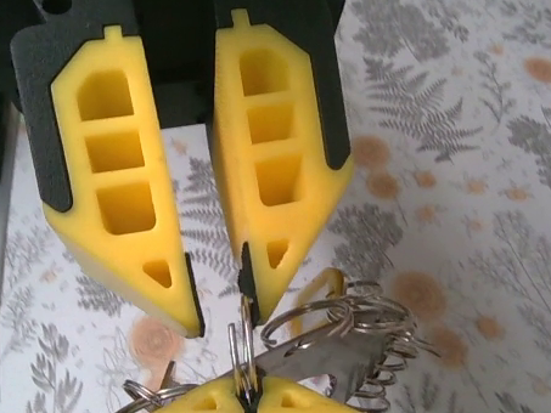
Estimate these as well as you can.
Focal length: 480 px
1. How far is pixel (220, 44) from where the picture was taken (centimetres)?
10
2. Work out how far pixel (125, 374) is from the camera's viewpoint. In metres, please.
0.31
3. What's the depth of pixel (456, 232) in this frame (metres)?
0.40
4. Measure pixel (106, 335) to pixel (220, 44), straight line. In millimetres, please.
281
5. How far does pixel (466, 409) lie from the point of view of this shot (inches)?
12
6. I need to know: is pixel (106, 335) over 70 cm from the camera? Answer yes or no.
No
